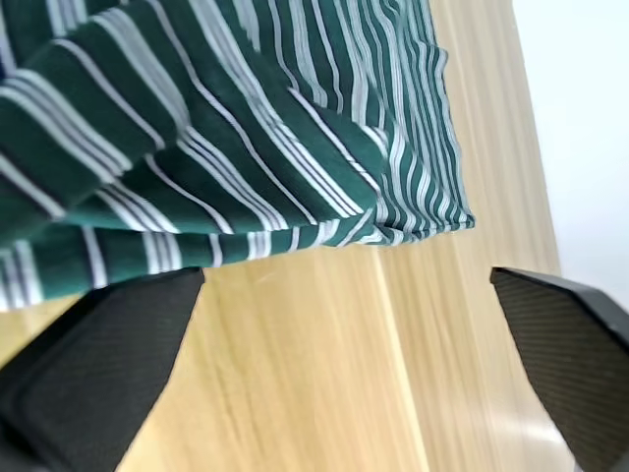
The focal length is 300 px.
### Camera-to-surface at <504, 307> range? Tell me briefly.
Somewhere near 9.3 centimeters.

### Check: the surface at <321, 273> nearer than 9 centimeters to camera? (yes/no)
no

### Distance of the surface at <16, 61> from the lens? Tell me briefly.
9.0 centimeters or so.

### How much is the distance from the surface at <133, 15> to the surface at <189, 359>? Tell me briefly.
Somewhere around 13.3 centimeters.

### what is distance between the surface at <321, 273> and the surface at <330, 241>
Tell me briefly.
Somewhere around 5.1 centimeters.

### Which is nearer to us in this shot, the surface at <133, 15> or the surface at <189, 359>? Answer in a sentence.
The surface at <133, 15> is closest.

